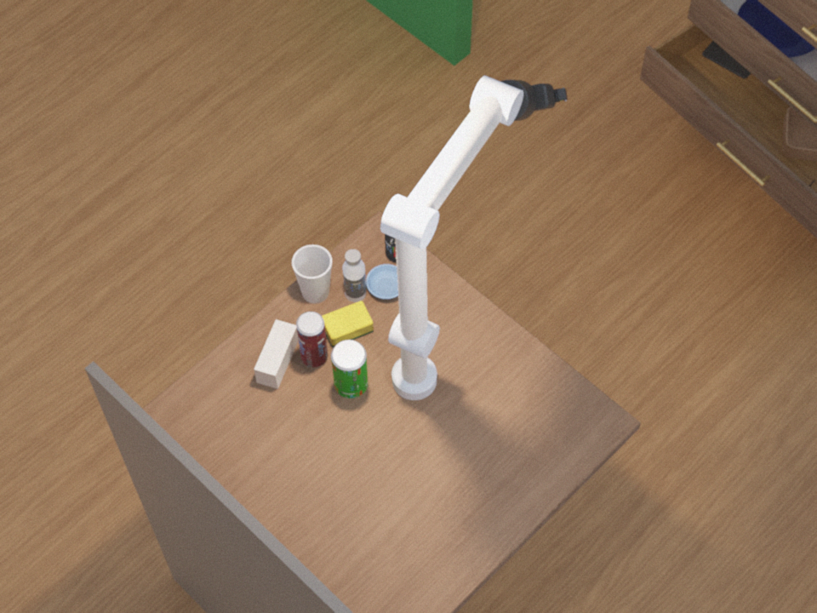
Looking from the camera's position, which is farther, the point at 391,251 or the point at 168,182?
the point at 168,182

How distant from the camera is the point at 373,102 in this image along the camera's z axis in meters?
4.192

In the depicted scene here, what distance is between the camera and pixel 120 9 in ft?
14.385

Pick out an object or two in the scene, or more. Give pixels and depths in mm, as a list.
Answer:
- sponge [348, 323]: 2811 mm

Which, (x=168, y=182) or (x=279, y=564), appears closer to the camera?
(x=279, y=564)

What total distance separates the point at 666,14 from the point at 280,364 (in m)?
2.163

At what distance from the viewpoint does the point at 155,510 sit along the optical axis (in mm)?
2974

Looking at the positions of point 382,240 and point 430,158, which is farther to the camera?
point 430,158

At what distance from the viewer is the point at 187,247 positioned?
393.7 cm

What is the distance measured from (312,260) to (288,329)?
0.157 meters

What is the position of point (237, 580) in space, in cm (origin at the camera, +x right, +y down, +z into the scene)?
(-33.4, 53.3, 278.8)

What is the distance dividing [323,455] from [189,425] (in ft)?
0.877

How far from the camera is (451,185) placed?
2.348 m

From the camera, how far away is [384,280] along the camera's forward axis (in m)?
2.900

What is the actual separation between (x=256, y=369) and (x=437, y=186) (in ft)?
2.043

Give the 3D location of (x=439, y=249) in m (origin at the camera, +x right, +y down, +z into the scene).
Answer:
(0.085, -0.155, 3.927)

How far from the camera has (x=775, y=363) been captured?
12.268 ft

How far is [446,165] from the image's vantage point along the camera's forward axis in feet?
7.713
